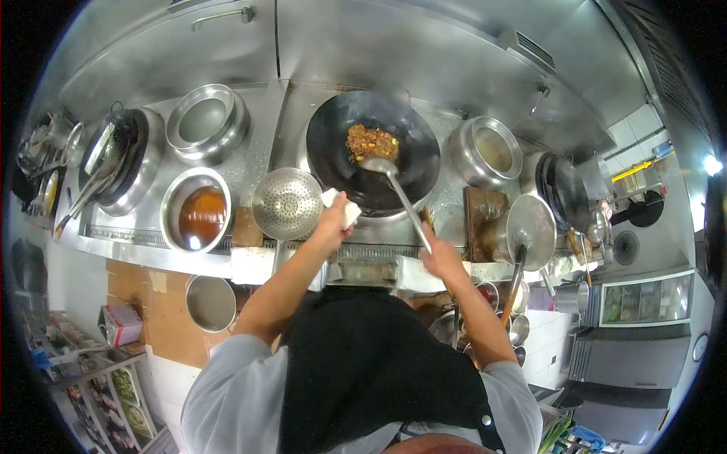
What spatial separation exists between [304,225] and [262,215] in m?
0.152

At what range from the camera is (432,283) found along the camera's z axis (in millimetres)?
805

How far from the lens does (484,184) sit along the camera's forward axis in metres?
1.008

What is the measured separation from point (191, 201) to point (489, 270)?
1.255 meters

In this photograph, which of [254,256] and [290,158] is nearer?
[254,256]

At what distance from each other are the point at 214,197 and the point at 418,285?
0.858 m

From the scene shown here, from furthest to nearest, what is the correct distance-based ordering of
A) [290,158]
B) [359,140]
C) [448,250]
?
1. [290,158]
2. [359,140]
3. [448,250]

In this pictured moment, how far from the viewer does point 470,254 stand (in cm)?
93.3

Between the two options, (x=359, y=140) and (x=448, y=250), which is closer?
(x=448, y=250)

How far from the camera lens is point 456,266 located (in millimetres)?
496

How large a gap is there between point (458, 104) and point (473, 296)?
1.022 metres

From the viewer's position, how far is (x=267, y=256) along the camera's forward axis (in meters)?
0.690

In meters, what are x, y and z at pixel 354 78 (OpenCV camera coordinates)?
(-0.060, -0.692, 0.913)

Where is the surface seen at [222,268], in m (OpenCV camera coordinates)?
(-0.496, 0.135, 0.684)

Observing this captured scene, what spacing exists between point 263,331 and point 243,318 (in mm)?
50

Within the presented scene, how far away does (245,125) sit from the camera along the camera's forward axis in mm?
804

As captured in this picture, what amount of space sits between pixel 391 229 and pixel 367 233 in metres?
0.146

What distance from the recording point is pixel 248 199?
28.22 inches

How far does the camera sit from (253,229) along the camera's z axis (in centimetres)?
70.9

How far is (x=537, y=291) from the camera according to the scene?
1.757 metres

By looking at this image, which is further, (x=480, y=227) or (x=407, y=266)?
(x=480, y=227)

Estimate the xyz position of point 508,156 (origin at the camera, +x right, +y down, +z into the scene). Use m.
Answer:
(0.731, -0.375, 1.009)

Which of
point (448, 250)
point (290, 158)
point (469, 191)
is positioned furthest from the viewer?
point (469, 191)
